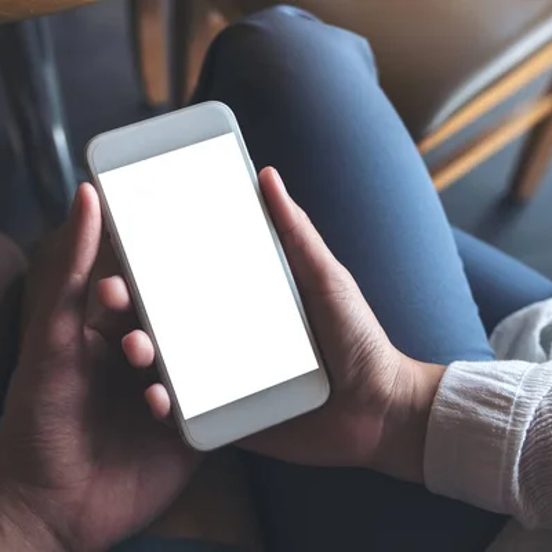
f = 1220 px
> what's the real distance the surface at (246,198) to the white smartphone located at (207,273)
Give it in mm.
approx 36 millimetres
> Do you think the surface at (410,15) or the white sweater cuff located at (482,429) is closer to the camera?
The white sweater cuff located at (482,429) is nearer.
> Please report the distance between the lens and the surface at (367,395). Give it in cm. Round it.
51 centimetres or so.
